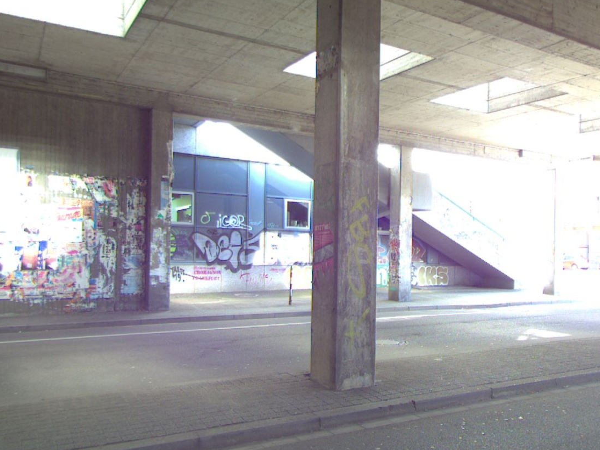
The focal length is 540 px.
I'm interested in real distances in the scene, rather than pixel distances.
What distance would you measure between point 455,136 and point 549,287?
22.1 ft

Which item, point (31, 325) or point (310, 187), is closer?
point (310, 187)

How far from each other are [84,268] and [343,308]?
849 cm

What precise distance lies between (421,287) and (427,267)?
2.63 m

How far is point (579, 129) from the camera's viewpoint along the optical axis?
15.4m

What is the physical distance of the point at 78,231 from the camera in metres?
12.0

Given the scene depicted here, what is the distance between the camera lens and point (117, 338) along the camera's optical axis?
886 cm

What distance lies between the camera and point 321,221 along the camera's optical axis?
5381 millimetres

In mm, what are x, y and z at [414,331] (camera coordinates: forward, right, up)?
(9446, 2051, -1821)

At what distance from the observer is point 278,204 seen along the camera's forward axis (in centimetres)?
1804

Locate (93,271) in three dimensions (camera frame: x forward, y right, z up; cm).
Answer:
(1209, -448, -100)

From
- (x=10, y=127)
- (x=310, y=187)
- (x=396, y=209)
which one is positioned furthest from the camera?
(x=396, y=209)

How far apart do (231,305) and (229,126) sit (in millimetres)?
6365

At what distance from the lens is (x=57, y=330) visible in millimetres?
9894

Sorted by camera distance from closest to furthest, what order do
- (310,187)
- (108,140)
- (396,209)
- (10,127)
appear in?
1. (310,187)
2. (10,127)
3. (108,140)
4. (396,209)

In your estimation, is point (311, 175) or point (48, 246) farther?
point (48, 246)

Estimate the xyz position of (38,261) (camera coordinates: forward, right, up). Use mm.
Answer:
(11613, -5398, -746)

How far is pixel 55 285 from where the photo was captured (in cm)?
1176

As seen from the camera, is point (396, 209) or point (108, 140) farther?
point (396, 209)

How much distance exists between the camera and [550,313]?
12.4 meters

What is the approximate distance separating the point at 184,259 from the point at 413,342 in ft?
32.4

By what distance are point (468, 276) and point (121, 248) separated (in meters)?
14.7

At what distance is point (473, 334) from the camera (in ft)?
29.5
